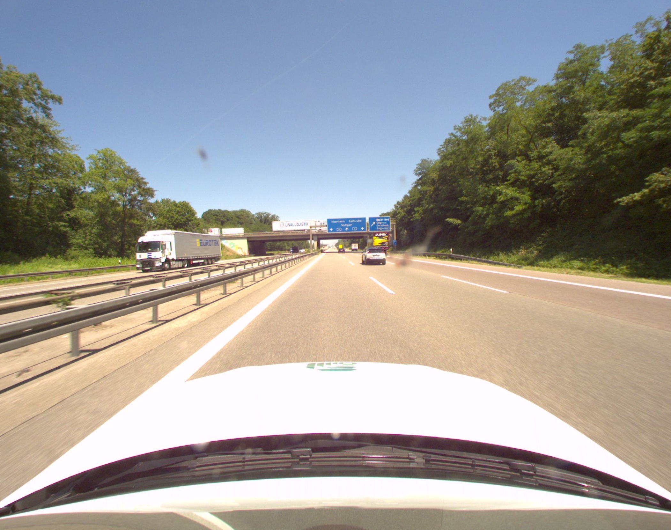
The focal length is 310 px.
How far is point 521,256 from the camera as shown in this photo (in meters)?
26.2

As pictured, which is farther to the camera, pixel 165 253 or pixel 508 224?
pixel 508 224

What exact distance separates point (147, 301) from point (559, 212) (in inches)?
1220

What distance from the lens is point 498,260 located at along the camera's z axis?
91.1 feet

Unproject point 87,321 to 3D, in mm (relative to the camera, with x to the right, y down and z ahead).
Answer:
(-3509, 787, 4338)

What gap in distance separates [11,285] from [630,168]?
40.1m

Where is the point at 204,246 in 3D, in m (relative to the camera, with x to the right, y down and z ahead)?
(-16.81, -2.39, 39.05)

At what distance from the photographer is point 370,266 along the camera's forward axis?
25.0m

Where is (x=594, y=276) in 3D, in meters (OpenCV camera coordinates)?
(12.57, 0.49, 15.46)

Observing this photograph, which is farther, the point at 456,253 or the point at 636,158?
the point at 456,253

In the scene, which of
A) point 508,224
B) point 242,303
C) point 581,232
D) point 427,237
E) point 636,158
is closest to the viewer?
point 242,303

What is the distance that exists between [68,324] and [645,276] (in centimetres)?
2132

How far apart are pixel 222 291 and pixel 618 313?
36.9 ft

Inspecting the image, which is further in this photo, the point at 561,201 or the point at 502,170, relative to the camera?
the point at 502,170

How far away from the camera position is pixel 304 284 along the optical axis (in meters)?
12.9

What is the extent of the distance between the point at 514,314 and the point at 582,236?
2135 cm

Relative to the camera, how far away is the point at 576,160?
69.2 ft

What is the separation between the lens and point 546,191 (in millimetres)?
27238

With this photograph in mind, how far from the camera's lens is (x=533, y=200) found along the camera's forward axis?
88.2ft

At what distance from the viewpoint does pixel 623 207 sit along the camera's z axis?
66.0ft

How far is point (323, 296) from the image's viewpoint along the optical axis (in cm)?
982

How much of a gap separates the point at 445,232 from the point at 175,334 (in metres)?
48.5

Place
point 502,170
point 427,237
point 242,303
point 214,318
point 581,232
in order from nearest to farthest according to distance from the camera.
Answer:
1. point 214,318
2. point 242,303
3. point 581,232
4. point 502,170
5. point 427,237
